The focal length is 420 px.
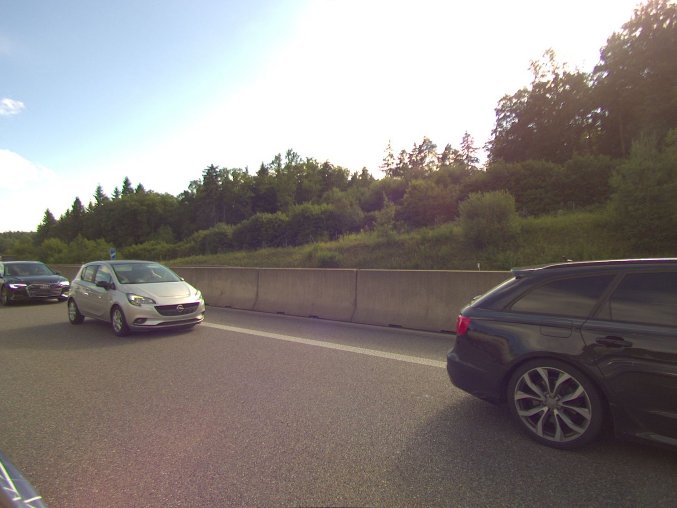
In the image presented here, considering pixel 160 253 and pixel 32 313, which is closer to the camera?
pixel 32 313

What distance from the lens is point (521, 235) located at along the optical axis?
29857 millimetres

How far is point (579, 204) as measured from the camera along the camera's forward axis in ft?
115

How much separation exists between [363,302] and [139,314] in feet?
15.0

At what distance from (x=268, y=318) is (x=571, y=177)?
32.7 m

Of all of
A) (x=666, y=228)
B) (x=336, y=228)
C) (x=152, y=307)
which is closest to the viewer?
(x=152, y=307)

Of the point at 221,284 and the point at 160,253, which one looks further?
the point at 160,253

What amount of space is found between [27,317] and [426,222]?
36459mm

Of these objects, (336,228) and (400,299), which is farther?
(336,228)

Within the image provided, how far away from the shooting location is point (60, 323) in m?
10.1

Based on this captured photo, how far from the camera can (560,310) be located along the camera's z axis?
3401 millimetres

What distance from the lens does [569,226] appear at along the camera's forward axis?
28.7 meters

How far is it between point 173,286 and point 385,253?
28.0m

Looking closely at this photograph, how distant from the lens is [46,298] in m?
14.3

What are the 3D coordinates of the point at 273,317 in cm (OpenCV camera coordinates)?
(-161, 153, 1053)

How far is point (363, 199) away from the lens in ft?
227

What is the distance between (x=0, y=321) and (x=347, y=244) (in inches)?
1245

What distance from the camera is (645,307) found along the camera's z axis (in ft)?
10.9

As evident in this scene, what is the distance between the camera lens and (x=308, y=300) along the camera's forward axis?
1049 centimetres

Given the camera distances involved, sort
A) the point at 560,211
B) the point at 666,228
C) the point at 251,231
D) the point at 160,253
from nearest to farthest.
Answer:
the point at 666,228 < the point at 560,211 < the point at 251,231 < the point at 160,253

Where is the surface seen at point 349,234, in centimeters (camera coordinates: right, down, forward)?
(132, -223, 5089)

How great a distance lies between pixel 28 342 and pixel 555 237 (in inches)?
1145

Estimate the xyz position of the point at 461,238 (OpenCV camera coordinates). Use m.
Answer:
(9.04, -1.06, 31.12)
